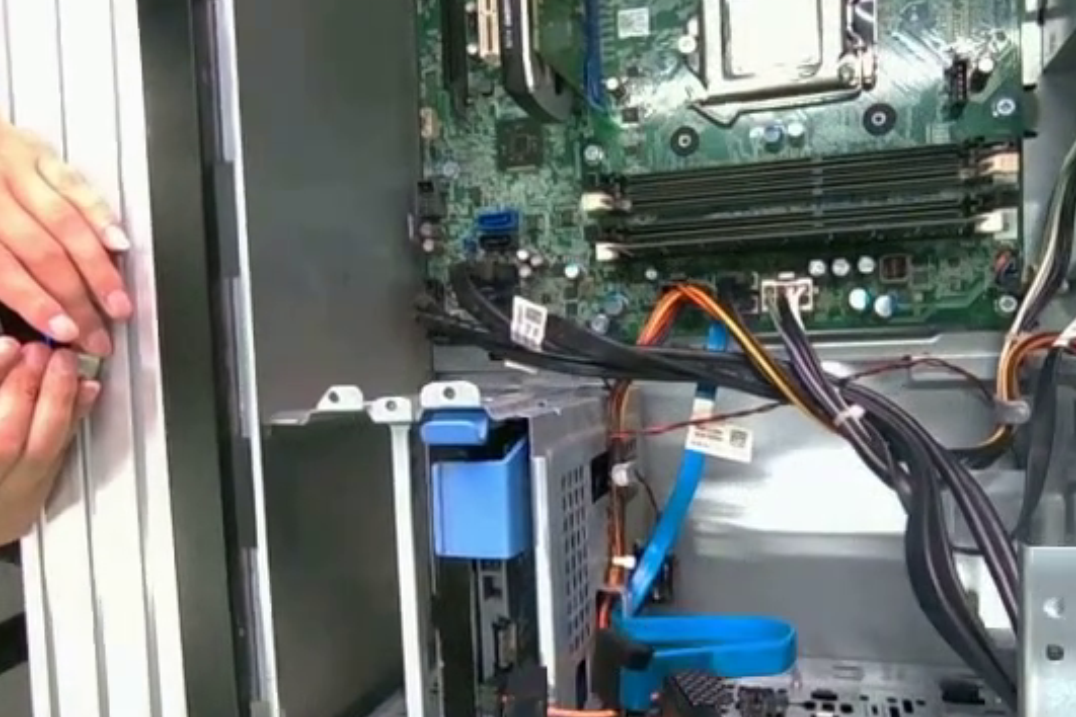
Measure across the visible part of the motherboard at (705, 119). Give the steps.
Real span ≈ 24.4 cm
Edge pixels: (420, 119), (1024, 119)
Span in the image = 1024 − 420 = 604 px
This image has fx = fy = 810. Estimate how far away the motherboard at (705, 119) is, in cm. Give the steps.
Distance from the camera = focal length × real span / span in the image = 810 × 24.4 / 604 = 32.7 cm
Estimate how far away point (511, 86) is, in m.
0.282
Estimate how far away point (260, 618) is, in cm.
22.8
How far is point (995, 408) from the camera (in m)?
0.286
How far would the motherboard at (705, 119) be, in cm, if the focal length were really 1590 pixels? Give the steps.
Distance from the camera = focal length × real span / span in the image = 1590 × 24.4 / 604 = 64.2 cm
